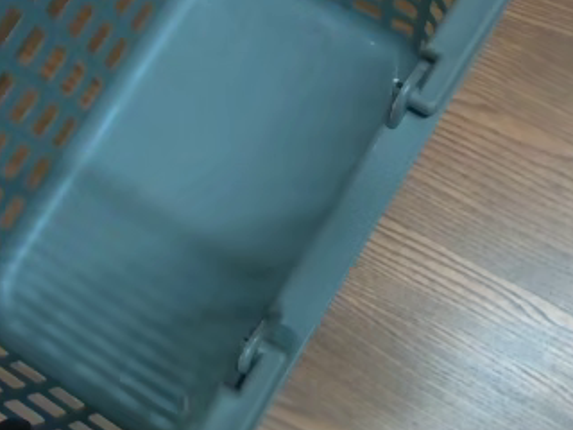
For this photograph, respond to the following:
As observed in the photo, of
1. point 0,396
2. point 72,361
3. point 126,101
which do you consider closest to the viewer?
point 0,396

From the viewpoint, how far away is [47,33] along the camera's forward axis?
1.349ft

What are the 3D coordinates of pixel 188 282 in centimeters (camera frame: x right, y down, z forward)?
(-7.3, 5.2, 45.5)

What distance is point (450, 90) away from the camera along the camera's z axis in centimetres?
19.7

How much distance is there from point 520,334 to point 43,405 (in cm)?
34.6

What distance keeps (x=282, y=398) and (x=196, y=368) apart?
0.070 meters

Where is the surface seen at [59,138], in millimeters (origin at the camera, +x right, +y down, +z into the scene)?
(-172, -58, 472)

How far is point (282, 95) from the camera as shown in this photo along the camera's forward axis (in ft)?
1.556

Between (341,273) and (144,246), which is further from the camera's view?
(144,246)

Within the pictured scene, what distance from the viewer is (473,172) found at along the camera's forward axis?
0.457m

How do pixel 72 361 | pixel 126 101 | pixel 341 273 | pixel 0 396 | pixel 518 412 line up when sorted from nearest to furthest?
1. pixel 341 273
2. pixel 0 396
3. pixel 518 412
4. pixel 72 361
5. pixel 126 101

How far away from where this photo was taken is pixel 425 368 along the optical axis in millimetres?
434

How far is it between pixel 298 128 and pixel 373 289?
0.461 feet

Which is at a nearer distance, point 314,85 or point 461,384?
point 461,384

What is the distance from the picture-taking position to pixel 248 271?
45.0 centimetres

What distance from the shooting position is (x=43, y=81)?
43.1cm

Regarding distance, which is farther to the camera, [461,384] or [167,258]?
[167,258]

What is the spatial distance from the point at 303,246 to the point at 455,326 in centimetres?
13.3

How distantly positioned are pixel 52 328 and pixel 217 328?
129mm

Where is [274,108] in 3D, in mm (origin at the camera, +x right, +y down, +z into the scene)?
(-8, -84, 473)

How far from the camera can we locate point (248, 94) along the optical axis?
1.570ft

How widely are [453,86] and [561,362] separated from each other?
30.8 cm

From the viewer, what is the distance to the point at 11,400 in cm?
38.9
